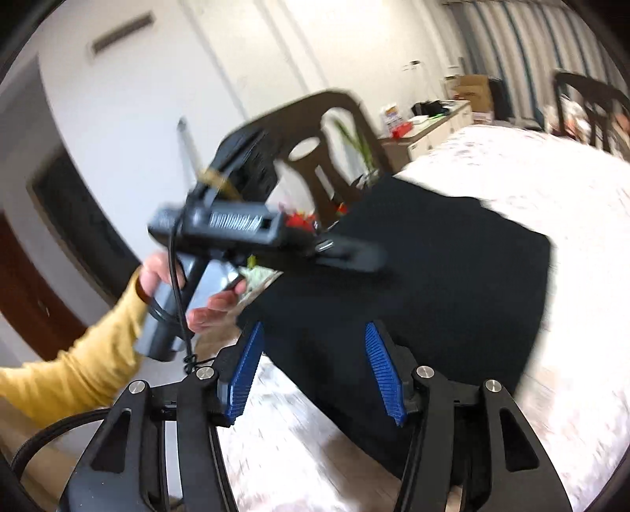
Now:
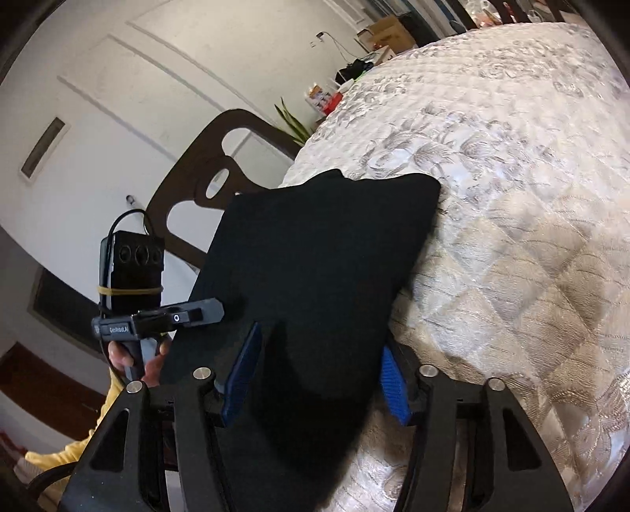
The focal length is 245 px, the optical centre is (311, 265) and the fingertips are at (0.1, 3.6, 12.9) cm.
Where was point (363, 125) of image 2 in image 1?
[480, 172]
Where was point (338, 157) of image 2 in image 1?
[466, 189]
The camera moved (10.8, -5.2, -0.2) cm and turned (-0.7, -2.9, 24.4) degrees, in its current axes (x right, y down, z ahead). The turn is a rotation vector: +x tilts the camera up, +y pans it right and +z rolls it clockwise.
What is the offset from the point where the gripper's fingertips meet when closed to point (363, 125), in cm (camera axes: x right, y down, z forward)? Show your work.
Same point in image 1: (480, 172)
Lens distortion: too large to triangulate
Depth by eye: about 23.0 cm
Right of the camera: about 5.6 cm
Down from the camera: about -15.2 cm
From the fingertips = (right, down, depth) - fingertips = (5.6, -15.2, 23.0) - (0.1, 3.6, 12.9) = (5.5, -18.8, 10.1) cm
Between the fingers? no
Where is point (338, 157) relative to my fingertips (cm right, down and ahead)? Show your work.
Same point in image 1: (466, 189)
Lens distortion: too large to triangulate
Depth by eye: about 22.6 cm
Right of the camera: about 2.7 cm
Down from the camera: about -10.7 cm
From the fingertips = (right, down, depth) - fingertips = (2.7, -10.7, 22.6) - (0.1, 3.6, 12.9) = (2.6, -14.3, 9.7) cm
Between the fingers? no
